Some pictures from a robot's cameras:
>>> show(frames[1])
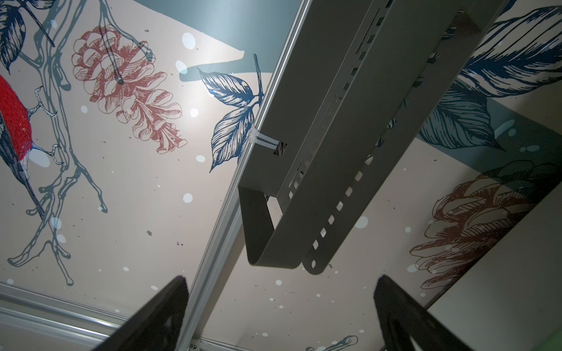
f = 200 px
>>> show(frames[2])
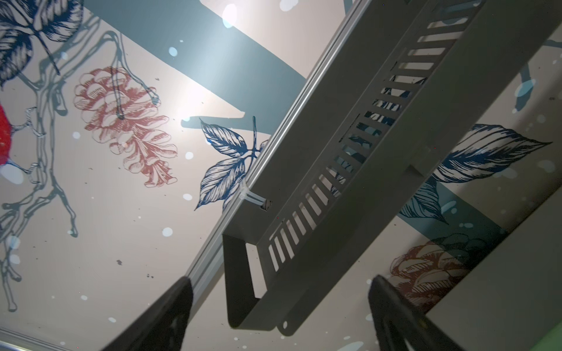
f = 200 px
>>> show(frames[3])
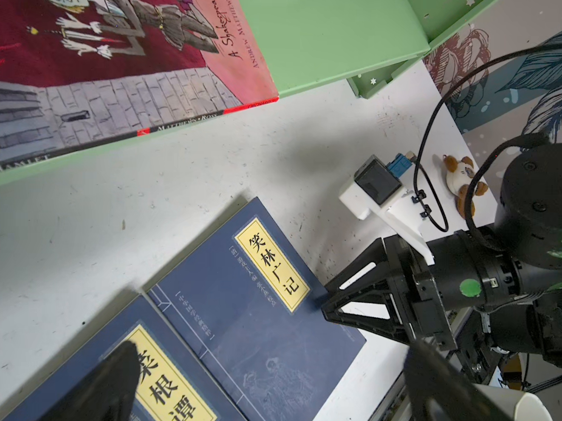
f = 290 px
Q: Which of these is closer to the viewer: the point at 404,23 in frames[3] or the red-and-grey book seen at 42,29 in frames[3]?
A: Measured from the camera, the closer of the point at 404,23 in frames[3] and the red-and-grey book seen at 42,29 in frames[3] is the red-and-grey book seen at 42,29 in frames[3].
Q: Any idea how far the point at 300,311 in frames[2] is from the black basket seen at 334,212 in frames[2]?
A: A string stretched from the point at 300,311 in frames[2] to the black basket seen at 334,212 in frames[2] would measure 11.3cm.
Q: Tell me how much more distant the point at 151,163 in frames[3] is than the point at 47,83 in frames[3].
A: The depth of the point at 151,163 in frames[3] minus the depth of the point at 47,83 in frames[3] comes out to 14.7cm.
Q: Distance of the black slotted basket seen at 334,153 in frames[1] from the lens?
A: The picture puts the black slotted basket seen at 334,153 in frames[1] at a depth of 11.4cm.
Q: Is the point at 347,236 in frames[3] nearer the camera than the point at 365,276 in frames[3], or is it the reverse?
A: When the point at 347,236 in frames[3] and the point at 365,276 in frames[3] are compared by distance to the camera, the closer is the point at 365,276 in frames[3].
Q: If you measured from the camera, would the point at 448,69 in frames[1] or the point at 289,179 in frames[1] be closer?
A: Of the point at 448,69 in frames[1] and the point at 289,179 in frames[1], the camera is closer to the point at 448,69 in frames[1].
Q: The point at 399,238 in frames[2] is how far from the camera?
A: The z-distance from the camera to the point at 399,238 in frames[2] is 36.1cm.
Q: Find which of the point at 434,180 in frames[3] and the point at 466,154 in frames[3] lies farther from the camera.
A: Checking the point at 434,180 in frames[3] against the point at 466,154 in frames[3], the farther from the camera turns out to be the point at 466,154 in frames[3].
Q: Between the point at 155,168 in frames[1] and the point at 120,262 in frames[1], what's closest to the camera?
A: Between the point at 120,262 in frames[1] and the point at 155,168 in frames[1], the nearer to the camera turns out to be the point at 155,168 in frames[1].
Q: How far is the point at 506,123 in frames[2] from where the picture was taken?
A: The point at 506,123 in frames[2] lies at roughly 31.0cm from the camera.
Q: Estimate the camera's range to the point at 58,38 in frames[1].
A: The z-distance from the camera to the point at 58,38 in frames[1] is 25.1cm.
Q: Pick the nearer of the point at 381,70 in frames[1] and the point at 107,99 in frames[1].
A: When the point at 381,70 in frames[1] and the point at 107,99 in frames[1] are compared by distance to the camera, the closer is the point at 381,70 in frames[1].
